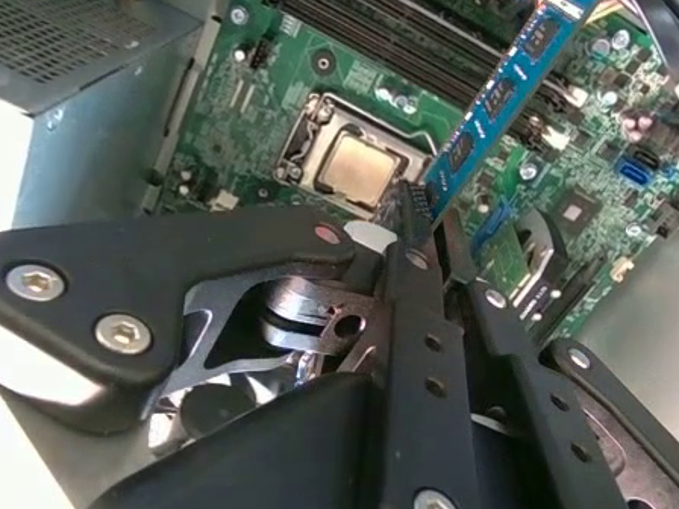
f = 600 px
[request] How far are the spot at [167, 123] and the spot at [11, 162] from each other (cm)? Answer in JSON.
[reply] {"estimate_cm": 15.6}
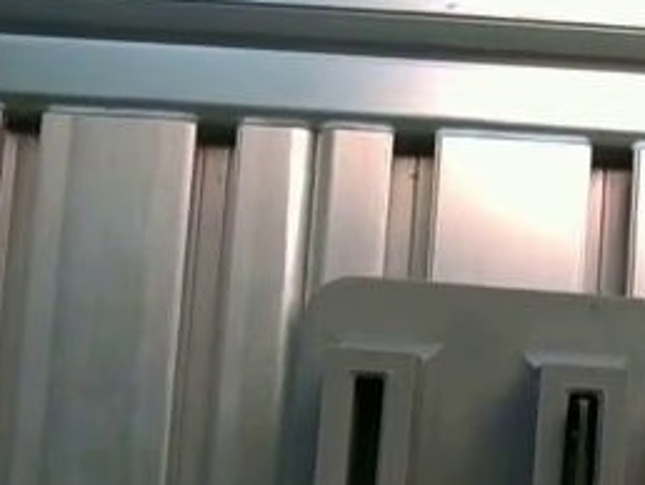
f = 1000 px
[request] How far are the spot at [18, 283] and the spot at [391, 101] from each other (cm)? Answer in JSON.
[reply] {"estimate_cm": 8.0}
